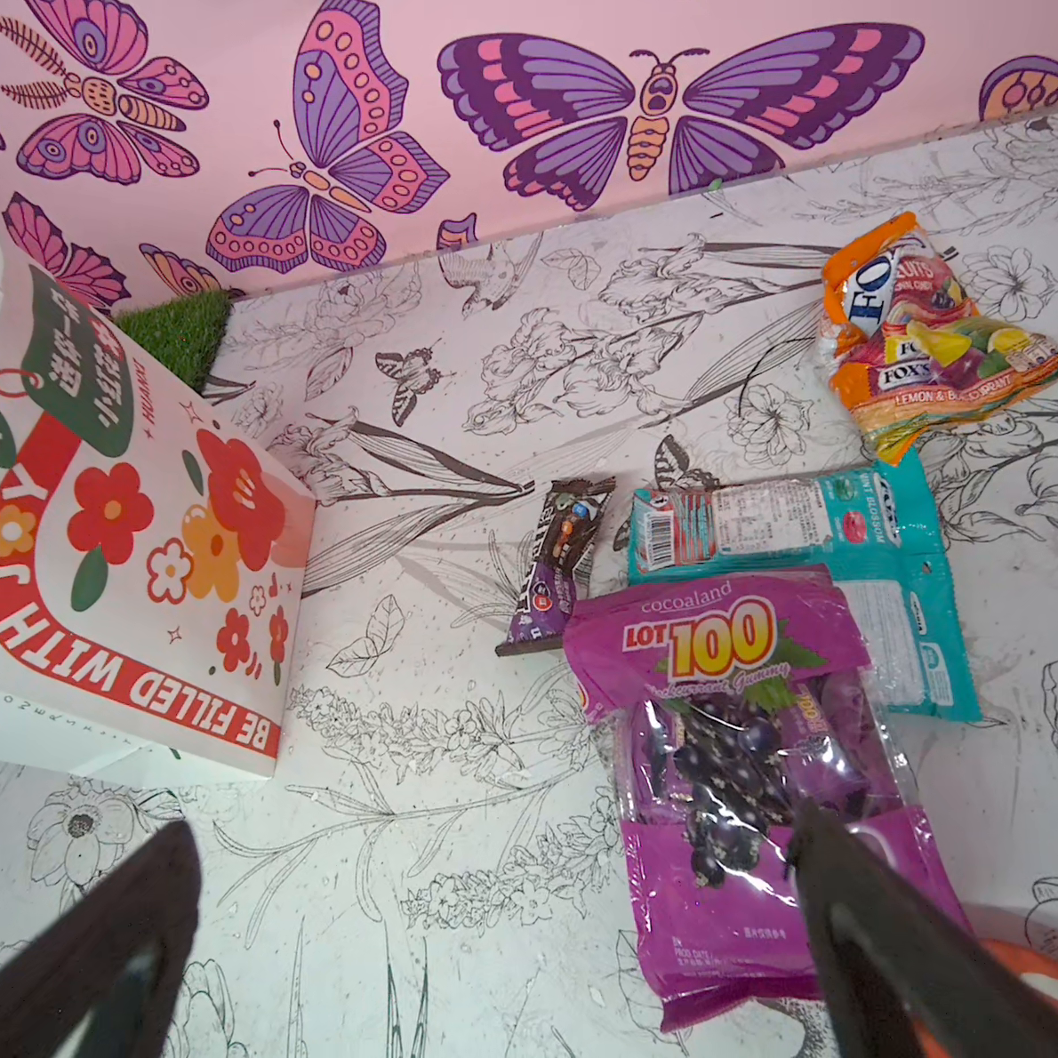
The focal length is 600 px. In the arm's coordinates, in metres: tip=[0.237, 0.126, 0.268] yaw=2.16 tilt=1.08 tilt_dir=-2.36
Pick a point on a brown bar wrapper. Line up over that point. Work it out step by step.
Brown bar wrapper: pixel (557, 563)
Spot straight below the gripper: (665, 909)
Gap right in the image: about -0.044 m
Gap up in the image: about 0.176 m
Image right, in the arm's axes = (cos(yaw), sin(yaw)) = (cos(2.16), sin(2.16)) = (-0.556, 0.831)
Image up, in the arm's axes = (-sin(yaw), cos(yaw)) = (-0.831, -0.556)
Move = gap right * image right + gap up * image up = -0.044 * (-0.556, 0.831) + 0.176 * (-0.831, -0.556) = (-0.122, -0.134) m
New position = tip + move = (0.237, 0.126) + (-0.122, -0.134) = (0.115, -0.008) m
Length of the move = sqrt((-0.122)^2 + (-0.134)^2) = 0.181 m
Lined up before the move (within 0.02 m)? 0.181 >= 0.02, so no
